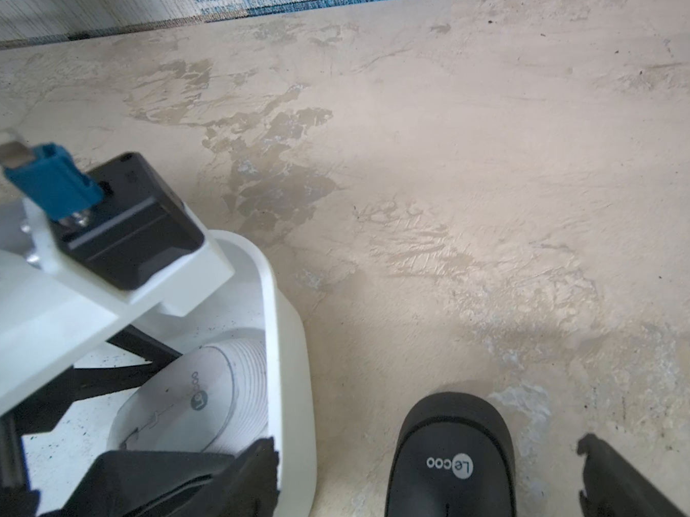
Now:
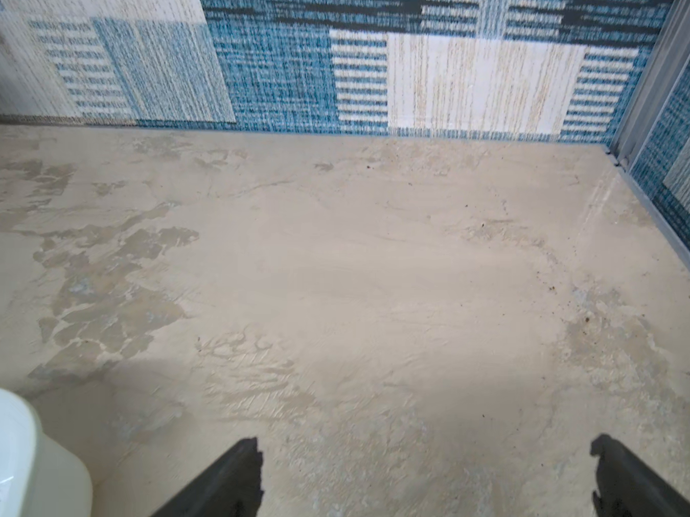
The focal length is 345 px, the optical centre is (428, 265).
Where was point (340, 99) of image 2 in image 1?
out of view
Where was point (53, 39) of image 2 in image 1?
out of view
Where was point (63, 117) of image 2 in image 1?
[186, 17]
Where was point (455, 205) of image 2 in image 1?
[602, 53]
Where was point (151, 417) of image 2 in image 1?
[331, 272]
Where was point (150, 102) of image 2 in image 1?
out of view
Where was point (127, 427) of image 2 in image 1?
[313, 280]
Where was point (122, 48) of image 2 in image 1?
out of view
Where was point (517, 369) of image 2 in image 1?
out of view
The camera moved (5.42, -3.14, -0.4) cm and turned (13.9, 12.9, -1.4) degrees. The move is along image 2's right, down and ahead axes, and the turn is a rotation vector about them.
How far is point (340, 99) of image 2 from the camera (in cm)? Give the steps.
In image 1: out of view, so can't triangulate
Estimated depth ≈ 47.1 cm
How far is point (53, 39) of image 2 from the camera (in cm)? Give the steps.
In image 1: out of view, so can't triangulate
Estimated depth ≈ 40.7 cm
